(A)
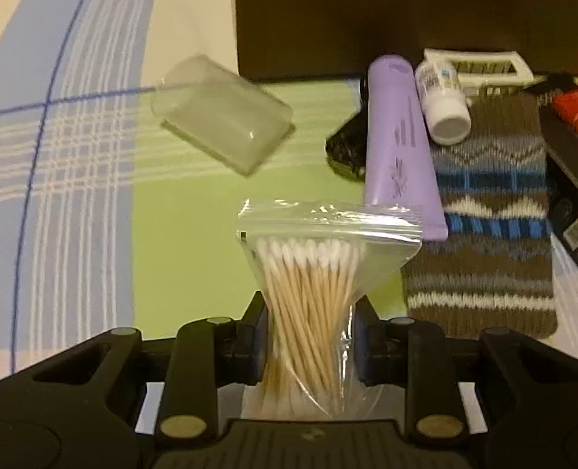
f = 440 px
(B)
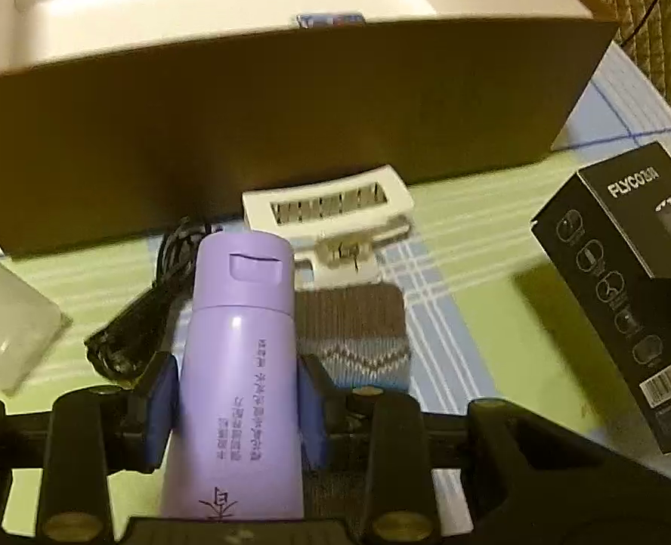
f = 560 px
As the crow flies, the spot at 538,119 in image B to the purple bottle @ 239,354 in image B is 10.1 inches.
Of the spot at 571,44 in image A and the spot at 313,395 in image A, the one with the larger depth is the spot at 571,44 in image A.
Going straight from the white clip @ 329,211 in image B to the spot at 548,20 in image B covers 5.8 inches.
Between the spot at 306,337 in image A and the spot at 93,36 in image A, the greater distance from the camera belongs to the spot at 93,36 in image A.
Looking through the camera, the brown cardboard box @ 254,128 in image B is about 9.4 inches away.
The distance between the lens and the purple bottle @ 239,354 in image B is 5.3 inches.
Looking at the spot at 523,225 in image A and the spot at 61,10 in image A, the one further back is the spot at 61,10 in image A.
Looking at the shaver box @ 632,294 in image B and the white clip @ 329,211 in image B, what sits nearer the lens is the shaver box.
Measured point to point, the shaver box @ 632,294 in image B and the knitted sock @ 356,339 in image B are 4.6 inches apart.
